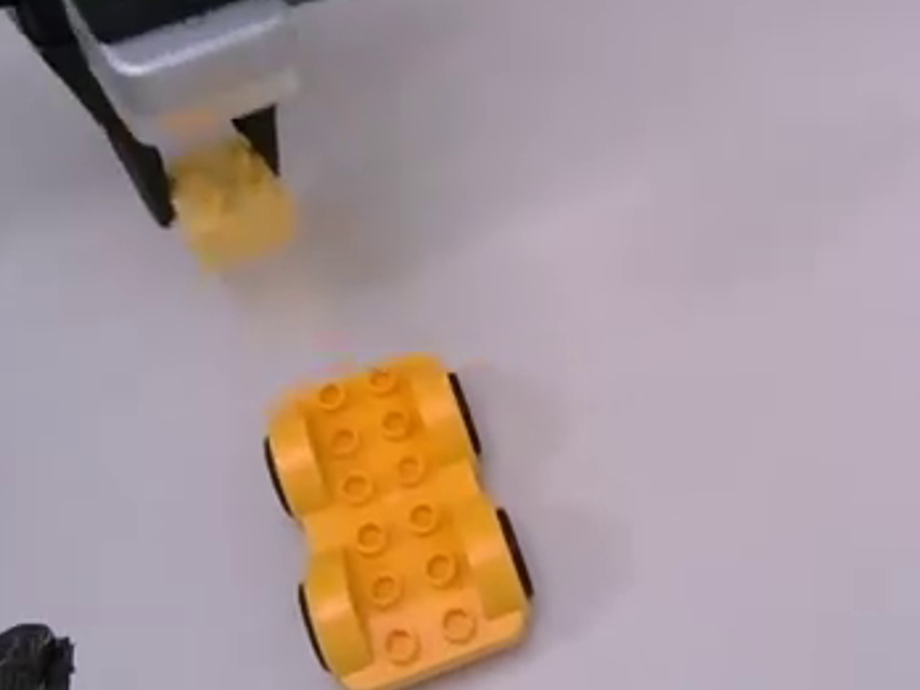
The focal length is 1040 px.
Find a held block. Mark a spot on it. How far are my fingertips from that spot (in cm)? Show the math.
Where the fingertips would meet: pixel (576, 680), depth ~ 9.5 cm
Held block: pixel (233, 204), depth ~ 31.7 cm
Forward = object depth - fingertip depth = 31.7 - 9.5 = 22.2 cm
Right of the fingertips ~ -10.3 cm
Down from the fingertips ~ -6.4 cm
Total distance = sqrt(forward**2 + right**2 + down**2) = sqrt(22.2**2 + (-10.3)**2 + (-6.4)**2) = 25.3 cm
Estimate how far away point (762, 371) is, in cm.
33.6
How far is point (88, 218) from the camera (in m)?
0.386
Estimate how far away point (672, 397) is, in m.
0.333
